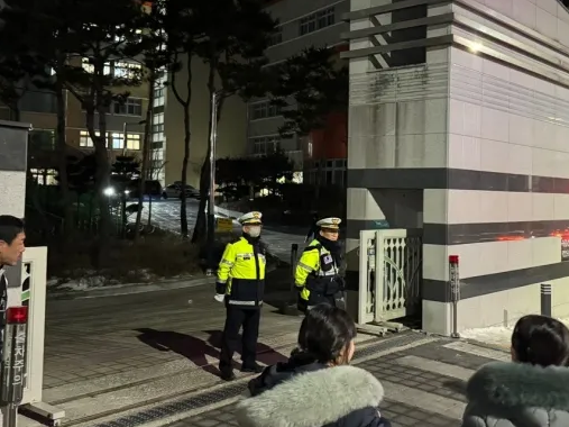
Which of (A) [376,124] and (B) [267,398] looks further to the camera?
(A) [376,124]

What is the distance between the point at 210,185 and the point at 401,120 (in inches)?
386

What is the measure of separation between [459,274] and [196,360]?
4240mm

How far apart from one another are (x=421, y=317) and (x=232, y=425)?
535cm

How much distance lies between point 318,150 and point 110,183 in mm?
22019

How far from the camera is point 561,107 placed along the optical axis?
1202cm

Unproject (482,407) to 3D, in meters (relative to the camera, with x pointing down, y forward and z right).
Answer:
(0.77, 2.38, 0.78)

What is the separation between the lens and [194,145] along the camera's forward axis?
189ft

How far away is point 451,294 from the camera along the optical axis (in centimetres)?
914

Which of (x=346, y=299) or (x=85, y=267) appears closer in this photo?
(x=346, y=299)

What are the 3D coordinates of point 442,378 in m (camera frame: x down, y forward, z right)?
(1.91, 6.99, 1.84)

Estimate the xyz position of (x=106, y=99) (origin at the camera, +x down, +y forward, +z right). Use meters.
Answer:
(-3.91, 21.15, -6.10)

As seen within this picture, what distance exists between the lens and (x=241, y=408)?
236 cm

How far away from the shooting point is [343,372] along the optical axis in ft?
7.83

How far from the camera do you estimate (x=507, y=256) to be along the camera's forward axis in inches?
414

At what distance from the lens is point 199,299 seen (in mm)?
13357

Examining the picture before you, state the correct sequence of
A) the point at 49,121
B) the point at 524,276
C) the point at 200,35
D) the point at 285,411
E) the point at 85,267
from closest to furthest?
1. the point at 285,411
2. the point at 524,276
3. the point at 85,267
4. the point at 200,35
5. the point at 49,121

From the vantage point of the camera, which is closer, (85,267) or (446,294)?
(446,294)

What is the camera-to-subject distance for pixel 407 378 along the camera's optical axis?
693 cm

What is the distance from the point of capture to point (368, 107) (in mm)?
10129

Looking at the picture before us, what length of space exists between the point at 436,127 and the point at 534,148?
3071 mm

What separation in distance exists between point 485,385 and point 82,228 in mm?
19761

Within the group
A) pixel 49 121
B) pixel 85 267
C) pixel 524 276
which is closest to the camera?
pixel 524 276
